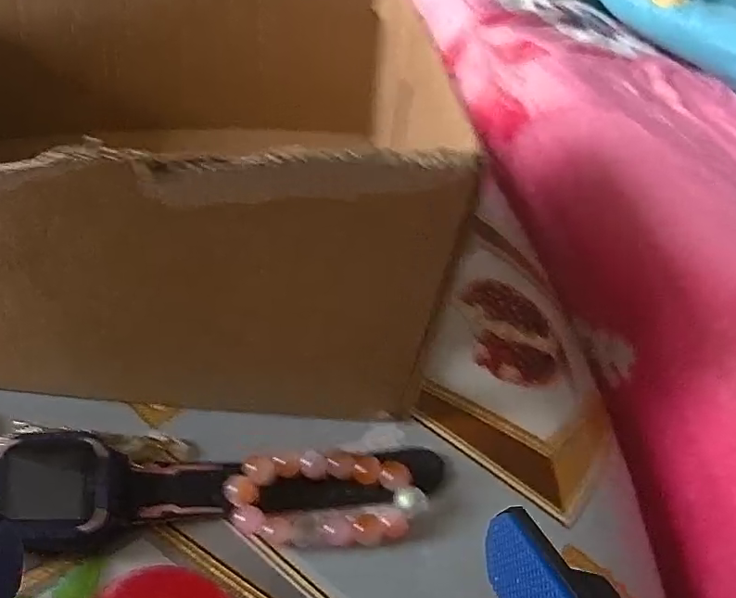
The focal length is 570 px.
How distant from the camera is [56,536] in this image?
5.91 inches

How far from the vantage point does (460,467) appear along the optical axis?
0.205m

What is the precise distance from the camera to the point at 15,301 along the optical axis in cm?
16.0

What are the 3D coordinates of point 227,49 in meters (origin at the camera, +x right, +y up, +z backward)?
(-0.077, 0.151, -0.312)

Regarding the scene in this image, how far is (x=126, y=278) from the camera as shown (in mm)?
155

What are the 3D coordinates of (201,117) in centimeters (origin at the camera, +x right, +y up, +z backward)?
(-10.1, 11.7, -33.9)

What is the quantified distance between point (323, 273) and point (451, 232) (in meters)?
0.037

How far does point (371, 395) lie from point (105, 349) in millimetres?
95

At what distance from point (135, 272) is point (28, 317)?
0.049 meters

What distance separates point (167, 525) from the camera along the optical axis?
17.2 cm

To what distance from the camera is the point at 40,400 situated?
19.8 cm

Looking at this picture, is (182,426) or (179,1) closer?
(182,426)

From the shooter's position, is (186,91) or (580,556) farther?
(186,91)

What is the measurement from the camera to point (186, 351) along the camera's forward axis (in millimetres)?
182

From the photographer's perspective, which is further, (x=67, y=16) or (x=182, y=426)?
(x=67, y=16)

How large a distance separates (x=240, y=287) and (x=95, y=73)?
9.40 inches

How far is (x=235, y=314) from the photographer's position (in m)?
0.169
